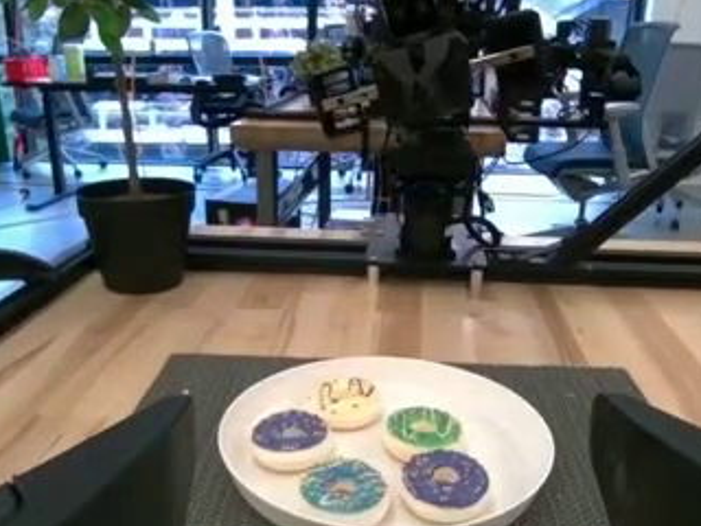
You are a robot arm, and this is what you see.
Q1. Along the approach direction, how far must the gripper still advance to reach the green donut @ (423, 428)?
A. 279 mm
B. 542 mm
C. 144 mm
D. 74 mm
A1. A.

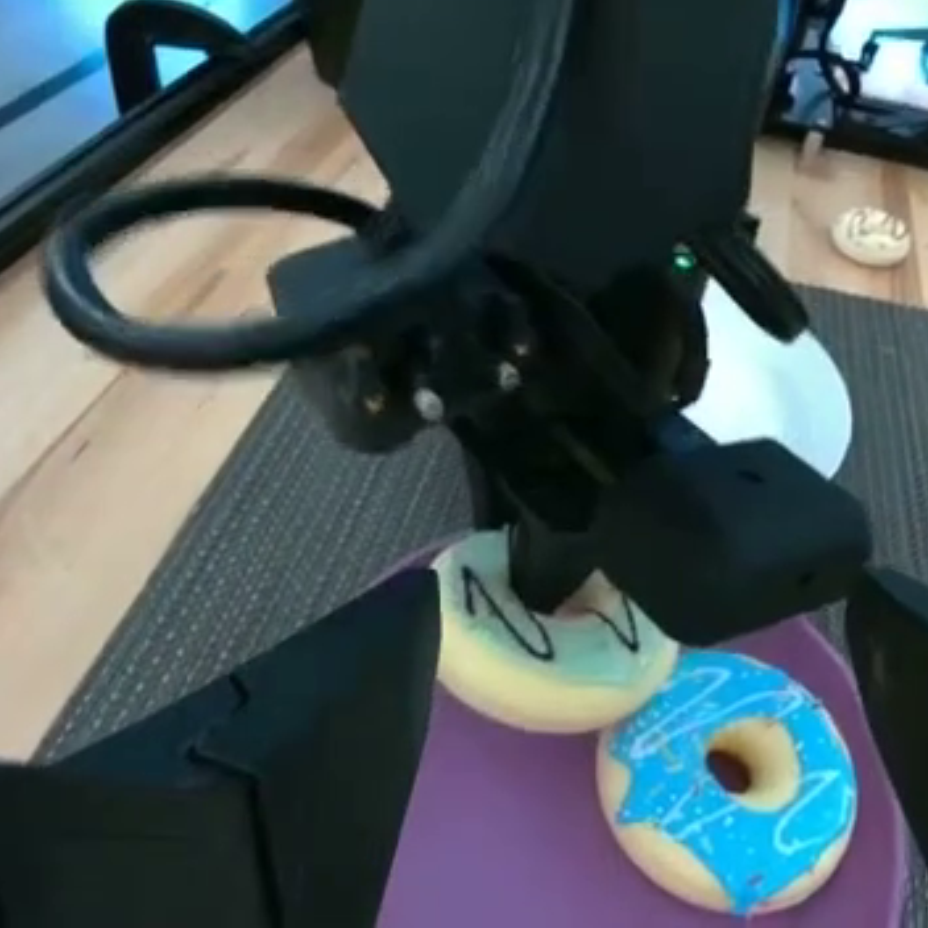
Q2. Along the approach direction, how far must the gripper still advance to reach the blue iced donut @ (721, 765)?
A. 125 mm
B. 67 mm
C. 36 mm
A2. A.

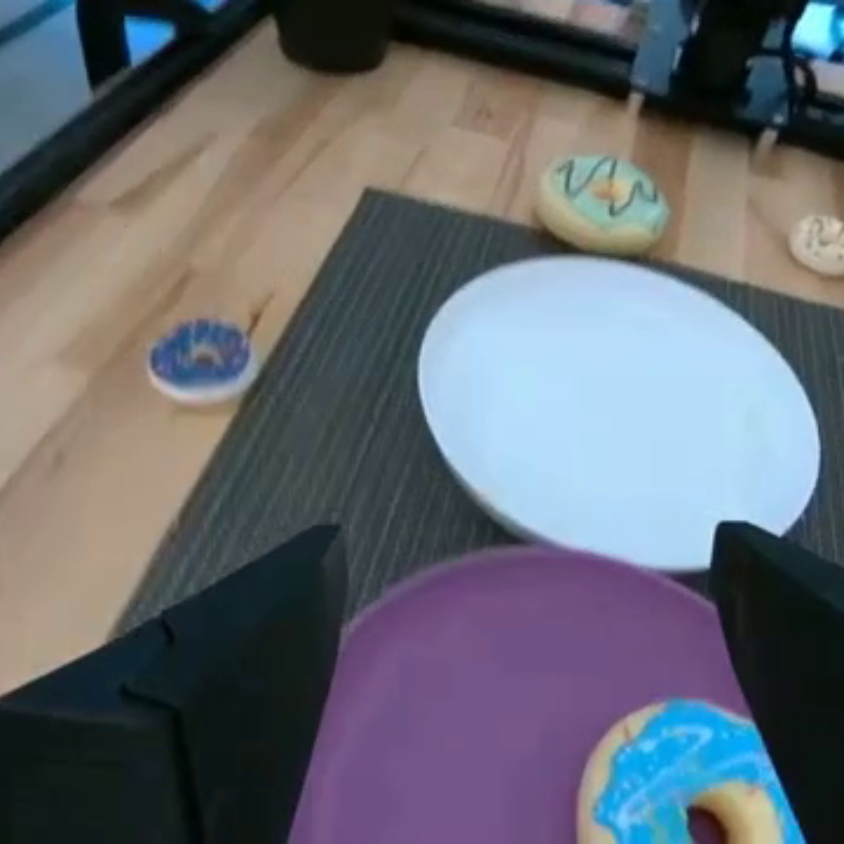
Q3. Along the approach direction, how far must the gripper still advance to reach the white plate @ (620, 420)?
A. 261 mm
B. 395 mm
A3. A.

